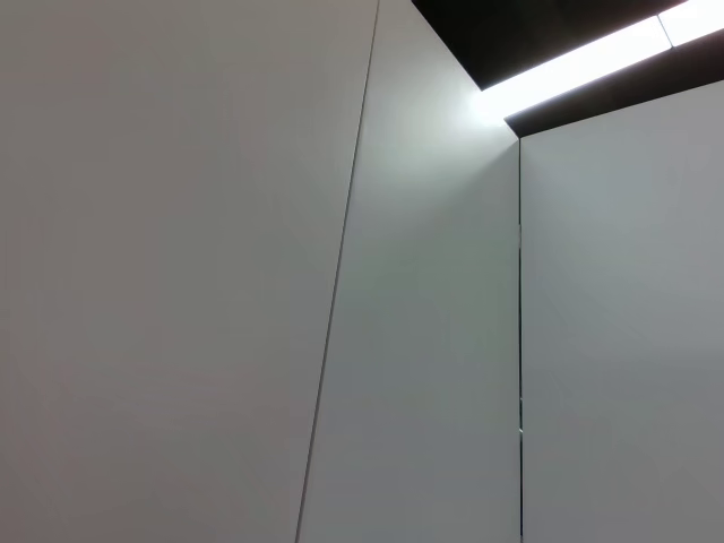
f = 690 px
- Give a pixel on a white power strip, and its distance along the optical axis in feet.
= no white power strip in this image
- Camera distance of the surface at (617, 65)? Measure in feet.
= 7.6
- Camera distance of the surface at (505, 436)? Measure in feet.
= 2.7
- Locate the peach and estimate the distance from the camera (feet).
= not in this picture
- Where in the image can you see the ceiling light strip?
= (589, 62)
